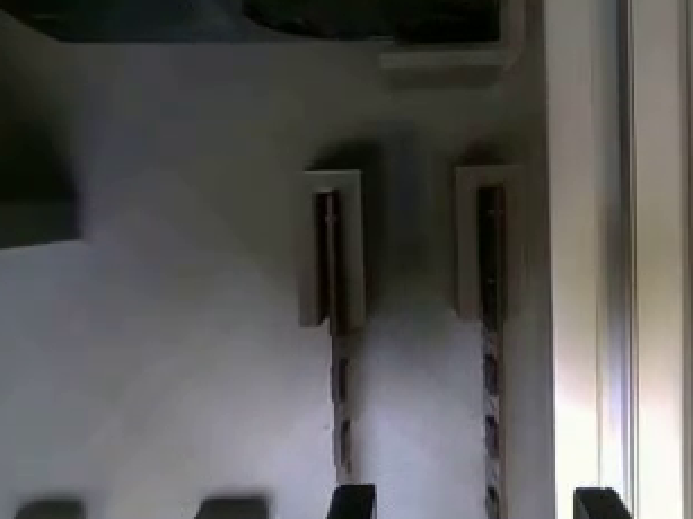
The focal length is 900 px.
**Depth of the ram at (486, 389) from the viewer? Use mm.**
around 221 mm

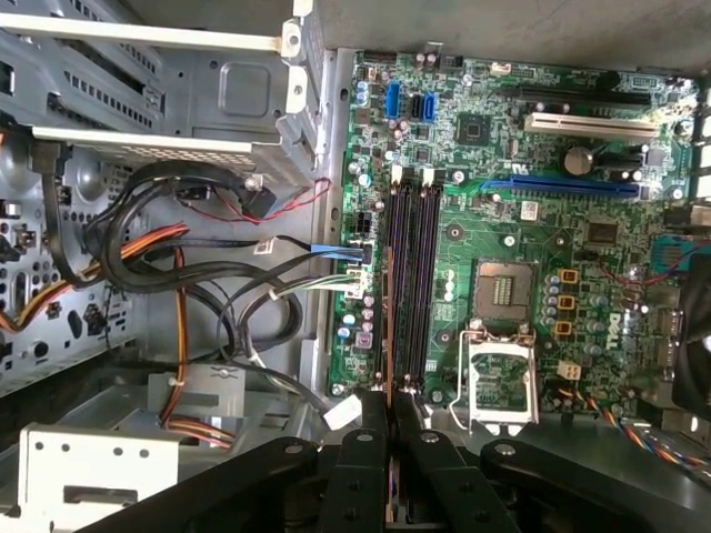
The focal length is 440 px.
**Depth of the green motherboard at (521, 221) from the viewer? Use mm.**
around 308 mm

